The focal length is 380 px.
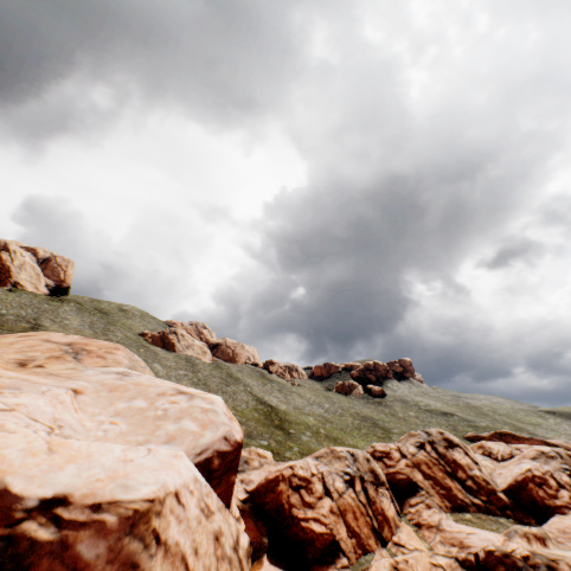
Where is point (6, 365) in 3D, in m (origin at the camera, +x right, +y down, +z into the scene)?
(-12.14, 3.58, 17.78)

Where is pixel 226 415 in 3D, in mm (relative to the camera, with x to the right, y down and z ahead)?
(-2473, 5734, 16850)

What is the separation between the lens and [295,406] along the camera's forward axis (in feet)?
237

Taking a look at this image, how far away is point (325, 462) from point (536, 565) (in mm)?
18280

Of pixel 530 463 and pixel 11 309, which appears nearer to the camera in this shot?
pixel 530 463

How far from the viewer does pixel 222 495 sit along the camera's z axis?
15.3 meters

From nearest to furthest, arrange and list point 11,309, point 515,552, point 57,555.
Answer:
1. point 57,555
2. point 515,552
3. point 11,309

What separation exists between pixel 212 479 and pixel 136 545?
726 cm

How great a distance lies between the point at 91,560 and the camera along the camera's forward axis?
719 centimetres

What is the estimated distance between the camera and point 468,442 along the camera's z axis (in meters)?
65.8

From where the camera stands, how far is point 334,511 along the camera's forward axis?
31.4 m

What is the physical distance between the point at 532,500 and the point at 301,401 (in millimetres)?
45132

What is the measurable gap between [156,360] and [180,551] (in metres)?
74.6

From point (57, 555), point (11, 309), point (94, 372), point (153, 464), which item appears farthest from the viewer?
point (11, 309)

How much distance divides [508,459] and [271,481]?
42806 millimetres

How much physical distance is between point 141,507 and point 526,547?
35462 mm

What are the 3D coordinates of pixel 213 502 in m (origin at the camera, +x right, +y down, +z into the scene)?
(-1.94, 6.10, 10.78)

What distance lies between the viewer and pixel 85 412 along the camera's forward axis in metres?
15.3

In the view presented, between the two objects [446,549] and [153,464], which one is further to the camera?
[446,549]

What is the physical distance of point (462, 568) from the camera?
2888cm

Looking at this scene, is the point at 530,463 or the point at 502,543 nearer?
the point at 502,543

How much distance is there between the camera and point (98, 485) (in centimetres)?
854

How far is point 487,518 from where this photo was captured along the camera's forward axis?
3847 cm
